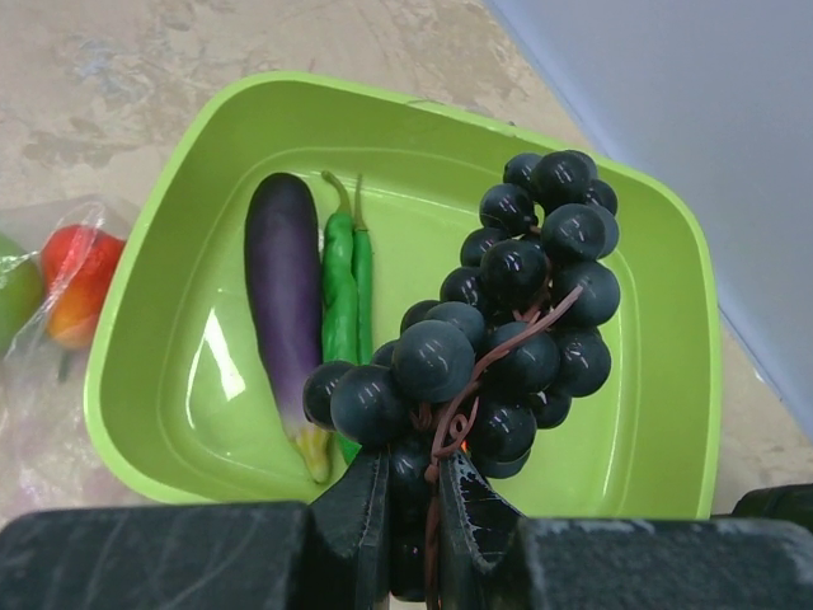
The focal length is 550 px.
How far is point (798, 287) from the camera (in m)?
0.41
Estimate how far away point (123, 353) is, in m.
0.29
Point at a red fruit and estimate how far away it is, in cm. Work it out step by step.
Location: (80, 253)
Edge pixels: (52, 337), (90, 227)
Span in the image = √((90 − 52)² + (337 − 227)²) = 116 px
Actual span ≈ 7.0 cm
Distance = focal length × actual span ÷ span in the image = 550 × 7.0 ÷ 116 = 33.2 cm
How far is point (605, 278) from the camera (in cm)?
14.0
